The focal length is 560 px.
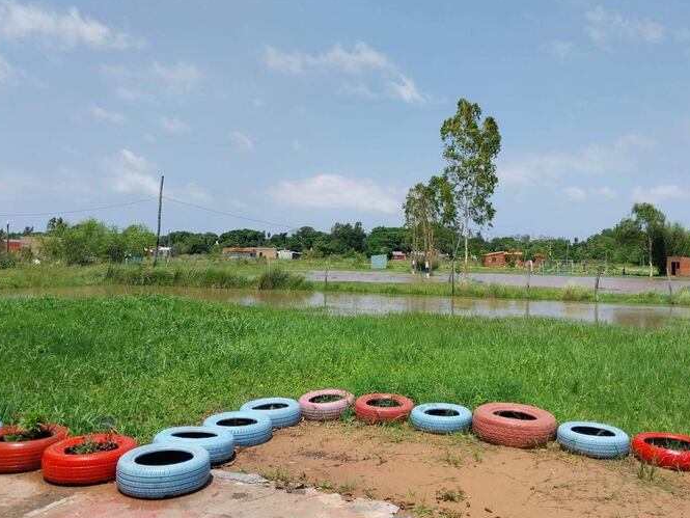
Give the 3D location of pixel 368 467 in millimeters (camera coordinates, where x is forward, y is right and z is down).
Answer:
(5037, 215, 1858)

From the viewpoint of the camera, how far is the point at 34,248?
223ft

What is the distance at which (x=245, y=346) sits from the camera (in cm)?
1031

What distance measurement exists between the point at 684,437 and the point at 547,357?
407cm

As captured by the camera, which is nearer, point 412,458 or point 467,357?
point 412,458

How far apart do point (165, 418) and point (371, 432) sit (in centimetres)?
233

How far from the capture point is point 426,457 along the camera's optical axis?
5271 millimetres

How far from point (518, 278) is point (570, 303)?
68.0 ft

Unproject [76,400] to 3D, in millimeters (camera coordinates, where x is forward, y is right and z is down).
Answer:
(6807, -3207, 1684)

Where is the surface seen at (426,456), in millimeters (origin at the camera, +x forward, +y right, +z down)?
(5302, 773, 1854)

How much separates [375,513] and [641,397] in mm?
4844

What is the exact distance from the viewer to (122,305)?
16795 millimetres

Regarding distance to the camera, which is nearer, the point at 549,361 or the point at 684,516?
the point at 684,516

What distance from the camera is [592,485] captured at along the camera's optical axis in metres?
4.61

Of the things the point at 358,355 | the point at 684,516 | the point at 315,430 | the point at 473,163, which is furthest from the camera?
the point at 473,163

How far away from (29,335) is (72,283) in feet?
79.0

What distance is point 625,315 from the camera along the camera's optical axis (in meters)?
20.3

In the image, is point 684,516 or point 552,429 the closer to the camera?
point 684,516

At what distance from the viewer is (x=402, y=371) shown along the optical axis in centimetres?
847

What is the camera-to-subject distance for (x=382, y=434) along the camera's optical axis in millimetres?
5983

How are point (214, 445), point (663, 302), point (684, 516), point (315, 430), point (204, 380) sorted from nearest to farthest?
point (684, 516), point (214, 445), point (315, 430), point (204, 380), point (663, 302)

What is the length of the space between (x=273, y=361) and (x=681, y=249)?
2573 inches

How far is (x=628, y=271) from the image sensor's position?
212ft
